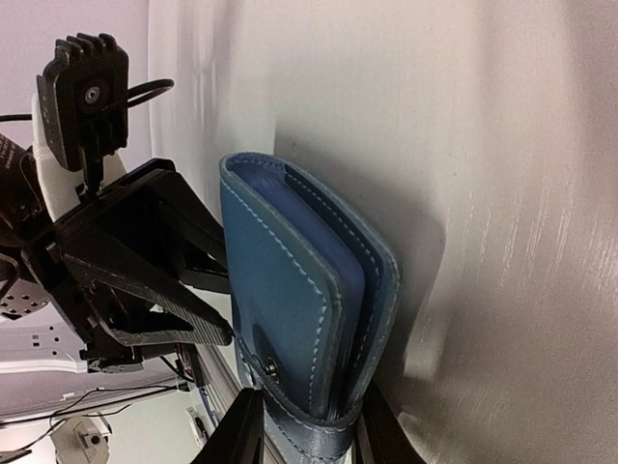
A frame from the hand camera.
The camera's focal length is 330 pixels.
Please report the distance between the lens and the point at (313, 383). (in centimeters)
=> 7.9 cm or so.
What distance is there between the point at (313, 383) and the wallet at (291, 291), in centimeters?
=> approx 2.5 cm
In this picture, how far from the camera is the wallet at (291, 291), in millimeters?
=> That's 80 mm.
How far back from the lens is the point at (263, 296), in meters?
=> About 0.095 m from the camera.
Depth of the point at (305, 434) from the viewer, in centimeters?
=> That's 8.4 cm.
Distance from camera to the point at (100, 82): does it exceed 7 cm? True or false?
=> True
